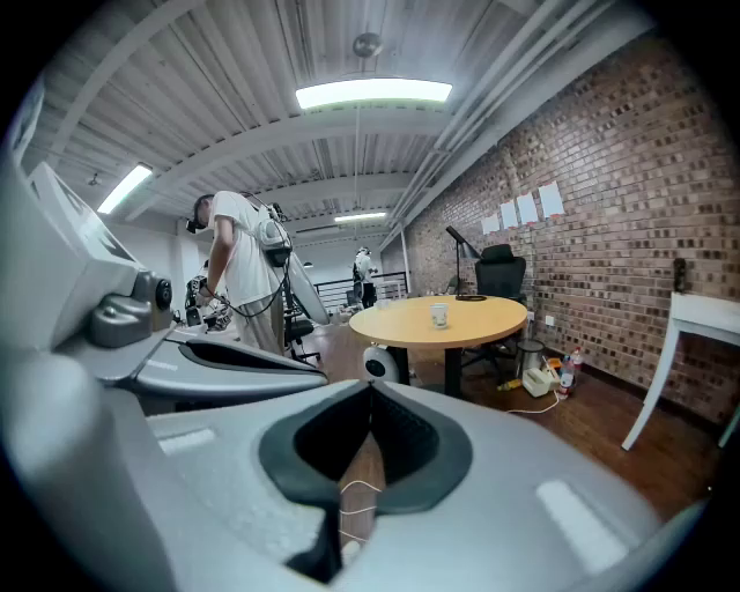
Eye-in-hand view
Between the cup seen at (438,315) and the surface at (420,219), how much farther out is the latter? Subtracting the depth of the cup seen at (438,315) from that of the surface at (420,219) gives 3.52 metres.
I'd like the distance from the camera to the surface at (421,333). The range from the camera to the surface at (421,333) is 0.64 metres.
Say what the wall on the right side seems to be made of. It seems to be made of brick.
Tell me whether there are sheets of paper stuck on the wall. Yes, several white sheets are stuck on the wall.
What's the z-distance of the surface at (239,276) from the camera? From the viewpoint of this photo, the surface at (239,276) is 0.77 metres away.
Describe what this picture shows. A fisheye view over a grey gripper shows a room with a round wooden table holding a cup, a black office chair, a brick wall, and a person in a white shirt wearing a headset and leaning forward on the left.
